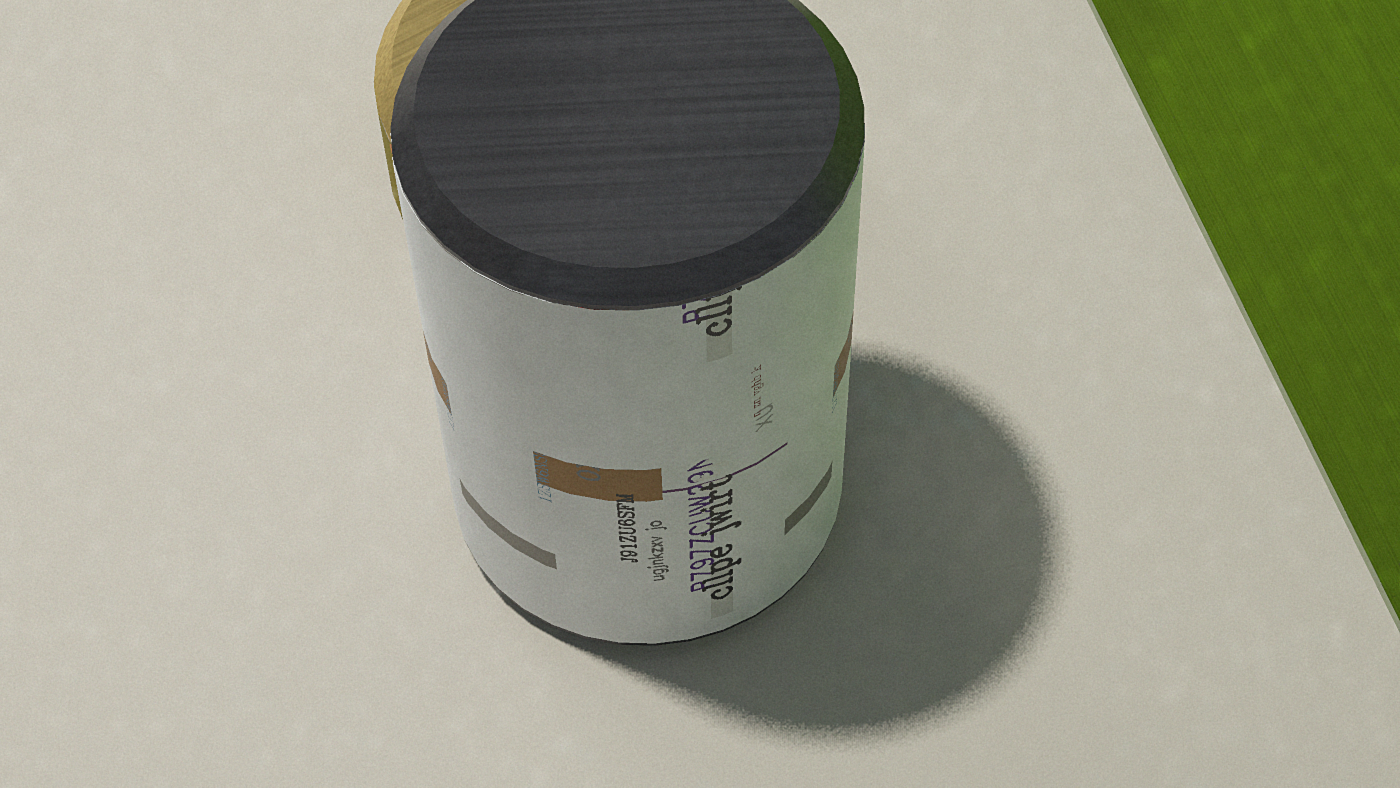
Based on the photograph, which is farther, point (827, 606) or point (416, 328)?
point (416, 328)

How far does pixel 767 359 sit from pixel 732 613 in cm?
7.4

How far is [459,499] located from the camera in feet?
1.43

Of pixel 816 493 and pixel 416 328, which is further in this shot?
pixel 416 328

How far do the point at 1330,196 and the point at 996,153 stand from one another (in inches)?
31.26

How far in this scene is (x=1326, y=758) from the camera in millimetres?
427

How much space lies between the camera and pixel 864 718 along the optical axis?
1.419 feet

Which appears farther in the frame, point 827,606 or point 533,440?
point 827,606

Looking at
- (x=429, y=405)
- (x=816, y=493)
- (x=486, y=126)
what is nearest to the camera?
(x=486, y=126)

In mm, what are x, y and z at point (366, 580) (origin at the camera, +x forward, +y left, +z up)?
(450, 63, -35)

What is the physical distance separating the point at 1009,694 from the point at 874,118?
140mm

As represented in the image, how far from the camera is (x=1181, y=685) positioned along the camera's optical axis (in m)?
0.43

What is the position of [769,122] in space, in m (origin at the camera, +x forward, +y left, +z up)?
(0.369, -0.011, 0.042)

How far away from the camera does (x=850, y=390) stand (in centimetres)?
47.4

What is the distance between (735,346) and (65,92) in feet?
0.72

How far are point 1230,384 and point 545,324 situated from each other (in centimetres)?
17.1

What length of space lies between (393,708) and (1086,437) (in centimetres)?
14.3

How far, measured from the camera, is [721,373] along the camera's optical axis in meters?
0.37

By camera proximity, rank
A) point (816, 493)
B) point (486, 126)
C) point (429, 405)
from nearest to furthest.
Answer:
1. point (486, 126)
2. point (816, 493)
3. point (429, 405)

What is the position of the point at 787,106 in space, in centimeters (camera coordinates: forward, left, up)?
(37.0, -1.3, 4.4)

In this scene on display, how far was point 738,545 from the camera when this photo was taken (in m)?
0.42

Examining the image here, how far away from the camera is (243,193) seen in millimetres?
505

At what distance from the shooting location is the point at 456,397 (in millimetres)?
399
